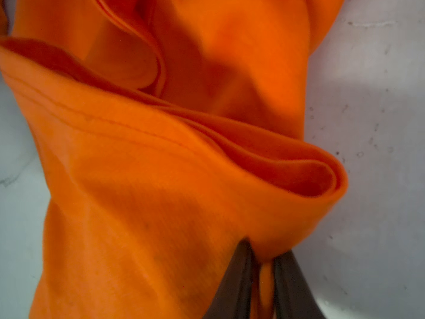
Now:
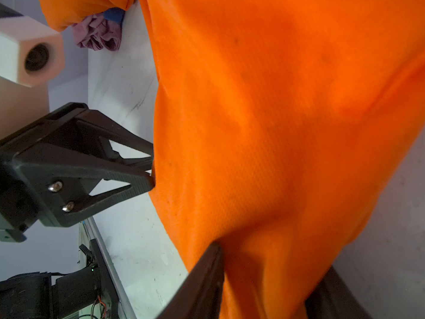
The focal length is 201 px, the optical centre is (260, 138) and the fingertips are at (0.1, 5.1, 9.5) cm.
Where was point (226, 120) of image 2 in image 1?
[142, 282]
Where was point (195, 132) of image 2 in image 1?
[107, 283]
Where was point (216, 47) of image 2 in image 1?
[126, 228]
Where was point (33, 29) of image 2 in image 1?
out of view
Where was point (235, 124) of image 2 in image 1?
[151, 290]
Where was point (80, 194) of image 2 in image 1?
out of view
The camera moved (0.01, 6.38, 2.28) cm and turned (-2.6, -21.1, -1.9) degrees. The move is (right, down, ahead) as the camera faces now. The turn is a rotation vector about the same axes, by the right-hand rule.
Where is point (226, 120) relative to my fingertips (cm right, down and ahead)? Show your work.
Same point in image 1: (142, 282)
Lens distortion: small, but non-square pixels can throw off triangulation
Estimated depth ≈ 8.2 cm
Right of the camera = (x - centre x) × depth / focal length = (226 - 260) × 8.2 / 201 = -1.4 cm
Down from the camera = (y - centre y) × depth / focal length = (120 - 138) × 8.2 / 201 = -0.7 cm
From the fingertips = (right, down, depth) - fingertips = (-1.4, -0.7, 8.2) - (0.1, 5.1, 9.5) = (-1.5, -5.8, -1.3) cm
Between the fingers? no
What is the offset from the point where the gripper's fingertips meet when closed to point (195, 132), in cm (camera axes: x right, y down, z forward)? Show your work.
Same point in image 1: (107, 283)
Lens distortion: small, but non-square pixels can throw off triangulation
Estimated depth ≈ 9.6 cm
Right of the camera = (x - centre x) × depth / focal length = (195 - 260) × 9.6 / 201 = -3.1 cm
Down from the camera = (y - centre y) × depth / focal length = (132 - 138) × 9.6 / 201 = -0.3 cm
From the fingertips = (right, down, depth) - fingertips = (-3.1, -0.3, 9.6) - (0.1, 5.1, 9.5) = (-3.2, -5.4, 0.1) cm
Between the fingers? no
